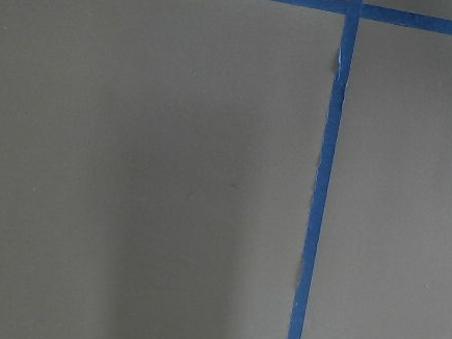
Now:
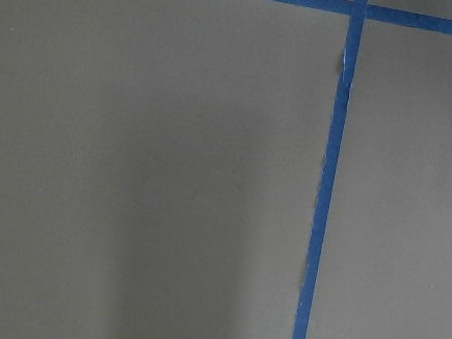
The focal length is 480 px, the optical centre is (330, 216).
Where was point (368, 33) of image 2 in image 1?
[363, 33]
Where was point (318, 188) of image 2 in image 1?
[313, 187]
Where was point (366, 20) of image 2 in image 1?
[361, 19]
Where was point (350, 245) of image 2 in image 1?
[346, 245]
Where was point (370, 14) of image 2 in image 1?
[365, 13]
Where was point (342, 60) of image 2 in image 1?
[337, 60]
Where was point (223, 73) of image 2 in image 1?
[219, 72]
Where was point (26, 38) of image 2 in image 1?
[20, 37]
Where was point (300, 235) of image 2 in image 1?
[296, 234]
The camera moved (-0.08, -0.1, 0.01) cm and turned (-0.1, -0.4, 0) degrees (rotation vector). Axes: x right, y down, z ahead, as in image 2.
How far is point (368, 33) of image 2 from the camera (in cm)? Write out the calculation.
In image 1: (363, 33)
Lens distortion: small
With the camera's turn undone = (363, 33) rotated by (0.1, 0.4, 0) degrees = (366, 32)
Disparity in x = 366 - 368 = -2 px, too small to triangulate
Depth by eye ≈ 34.1 cm
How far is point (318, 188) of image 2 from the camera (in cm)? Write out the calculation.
In image 1: (313, 187)
Lens distortion: small
With the camera's turn undone = (313, 187) rotated by (0.1, 0.4, 0) degrees = (316, 186)
Disparity in x = 316 - 318 = -2 px, too small to triangulate
Depth by eye ≈ 34.7 cm
